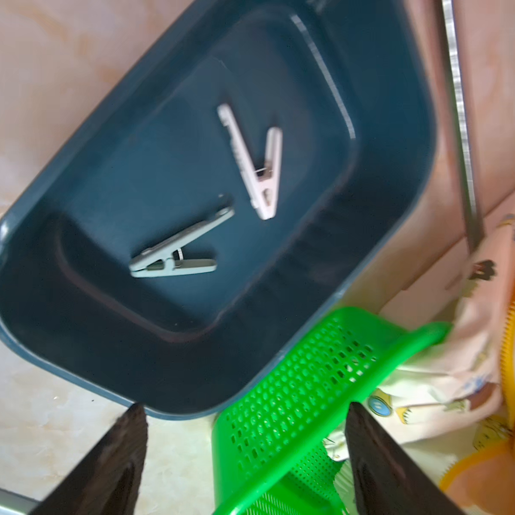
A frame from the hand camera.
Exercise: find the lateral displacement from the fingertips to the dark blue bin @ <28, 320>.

Left: 4.3 inches.

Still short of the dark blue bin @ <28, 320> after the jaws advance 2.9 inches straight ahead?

No.

